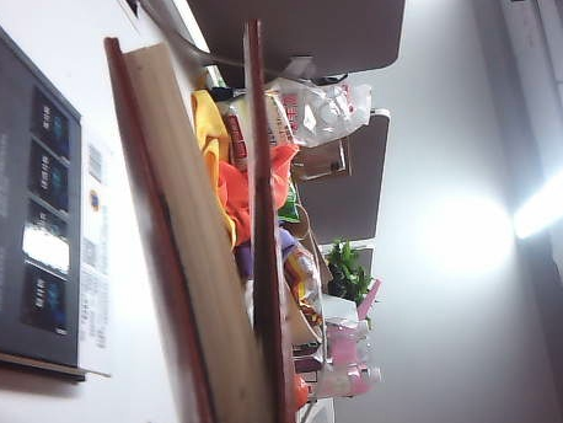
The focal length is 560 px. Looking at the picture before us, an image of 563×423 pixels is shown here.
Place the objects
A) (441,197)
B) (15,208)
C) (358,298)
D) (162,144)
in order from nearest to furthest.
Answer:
(162,144), (15,208), (358,298), (441,197)

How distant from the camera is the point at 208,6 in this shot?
0.843m

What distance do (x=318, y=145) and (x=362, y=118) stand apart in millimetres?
97

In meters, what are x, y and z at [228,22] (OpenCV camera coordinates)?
(-0.082, -0.292, 0.883)

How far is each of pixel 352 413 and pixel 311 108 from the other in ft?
13.532

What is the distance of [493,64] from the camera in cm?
521.7

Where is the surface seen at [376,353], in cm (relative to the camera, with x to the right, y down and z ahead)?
(81.3, 121.2, 468.8)

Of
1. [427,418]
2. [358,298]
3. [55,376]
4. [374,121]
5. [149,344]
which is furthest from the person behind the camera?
[427,418]

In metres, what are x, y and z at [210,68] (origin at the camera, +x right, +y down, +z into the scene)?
(-0.124, -0.251, 0.997)

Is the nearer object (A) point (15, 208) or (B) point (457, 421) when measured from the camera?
(A) point (15, 208)

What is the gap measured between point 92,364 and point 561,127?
4815 mm

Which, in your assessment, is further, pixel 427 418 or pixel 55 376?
pixel 427 418

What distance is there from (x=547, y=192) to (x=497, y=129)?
80.2 centimetres

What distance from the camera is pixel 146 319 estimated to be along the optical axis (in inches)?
20.78

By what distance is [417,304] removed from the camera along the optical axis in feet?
15.592

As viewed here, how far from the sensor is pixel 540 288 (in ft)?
15.869

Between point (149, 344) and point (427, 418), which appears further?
point (427, 418)

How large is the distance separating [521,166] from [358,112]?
445.3 cm

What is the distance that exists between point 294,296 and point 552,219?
426.3cm

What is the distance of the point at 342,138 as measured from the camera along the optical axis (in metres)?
1.092

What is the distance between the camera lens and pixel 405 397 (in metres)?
4.627

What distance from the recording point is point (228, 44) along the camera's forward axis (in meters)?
0.938

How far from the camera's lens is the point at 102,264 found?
392mm
